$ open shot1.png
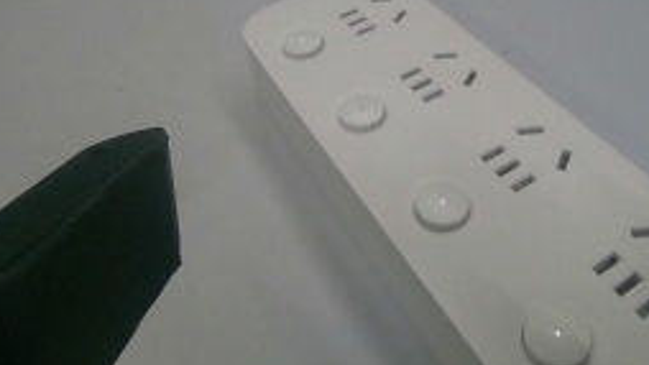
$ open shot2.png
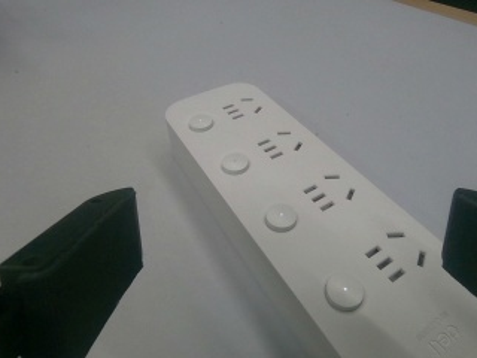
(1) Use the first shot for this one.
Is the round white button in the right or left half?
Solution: right
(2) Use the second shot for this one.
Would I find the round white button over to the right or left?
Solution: right
